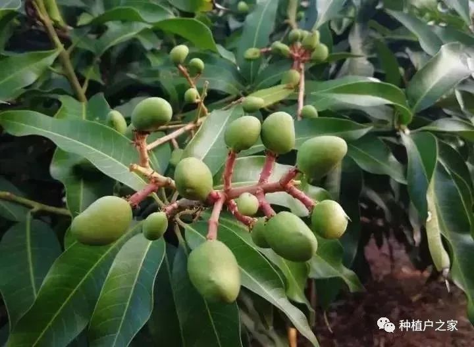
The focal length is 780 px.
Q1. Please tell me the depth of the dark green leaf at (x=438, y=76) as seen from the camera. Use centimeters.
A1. ~59.7 centimeters

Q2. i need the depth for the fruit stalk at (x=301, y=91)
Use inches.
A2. ~22.9 inches

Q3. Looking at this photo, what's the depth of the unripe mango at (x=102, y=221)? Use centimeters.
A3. ~38.6 centimeters

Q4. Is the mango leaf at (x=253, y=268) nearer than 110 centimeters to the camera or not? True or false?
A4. true

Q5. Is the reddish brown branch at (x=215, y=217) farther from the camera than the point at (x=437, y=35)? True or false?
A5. false

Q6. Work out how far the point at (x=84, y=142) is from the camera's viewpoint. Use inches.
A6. ~19.5 inches

